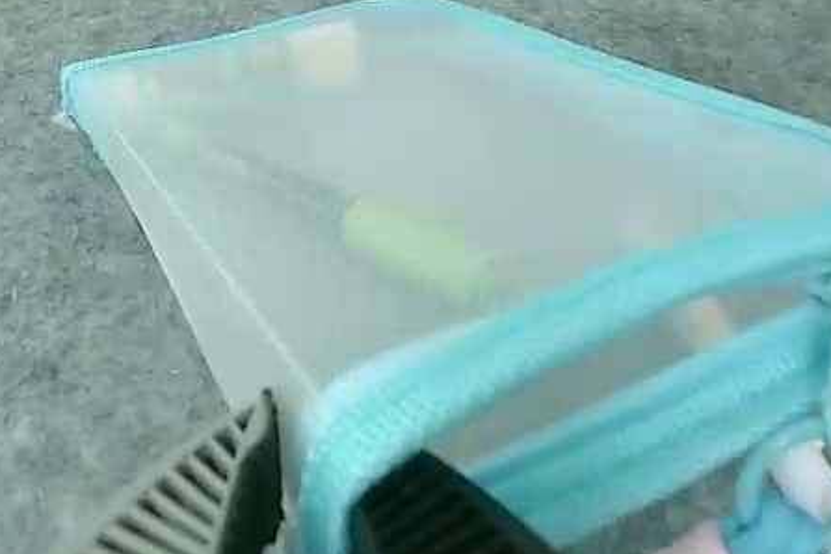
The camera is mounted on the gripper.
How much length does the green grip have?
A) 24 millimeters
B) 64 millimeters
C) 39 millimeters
C)

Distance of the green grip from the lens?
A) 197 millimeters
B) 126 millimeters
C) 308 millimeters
A)

